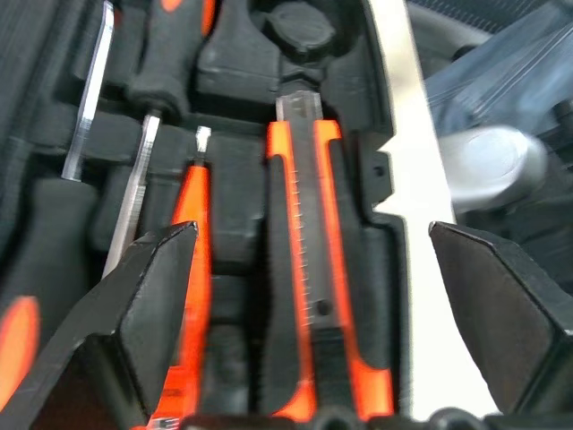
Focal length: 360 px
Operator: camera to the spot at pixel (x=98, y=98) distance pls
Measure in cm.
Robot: 13.7 centimetres
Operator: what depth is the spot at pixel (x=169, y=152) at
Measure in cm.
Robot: 12.8 centimetres
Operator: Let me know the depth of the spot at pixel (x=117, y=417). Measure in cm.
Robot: 6.3 centimetres
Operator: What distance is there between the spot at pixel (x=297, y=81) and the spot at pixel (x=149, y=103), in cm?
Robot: 6.9 centimetres
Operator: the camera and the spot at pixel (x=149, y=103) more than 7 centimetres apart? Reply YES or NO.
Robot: YES
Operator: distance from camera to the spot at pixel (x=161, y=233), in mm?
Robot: 86 millimetres
